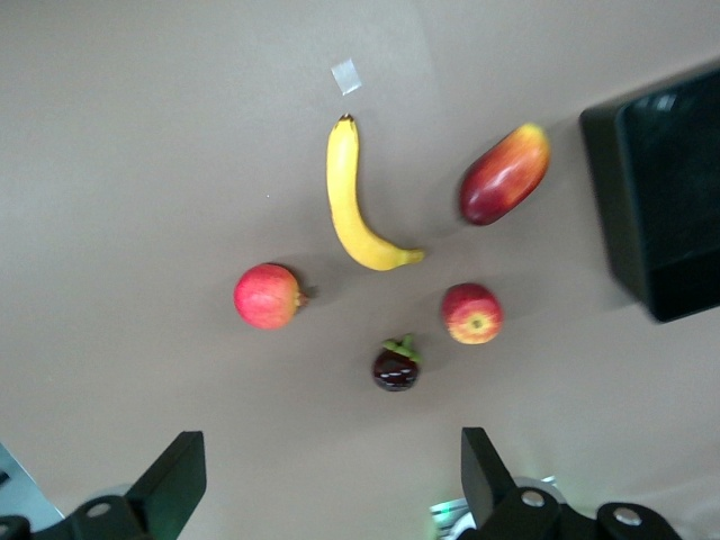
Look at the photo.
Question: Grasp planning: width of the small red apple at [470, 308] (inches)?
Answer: From the image, the width of the small red apple at [470, 308] is estimated at 2.7 in.

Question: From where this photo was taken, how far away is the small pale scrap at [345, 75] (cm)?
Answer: The small pale scrap at [345, 75] is at a depth of 47.5 cm.

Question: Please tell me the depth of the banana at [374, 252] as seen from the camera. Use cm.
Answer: The banana at [374, 252] lies at roughly 51.7 cm from the camera.

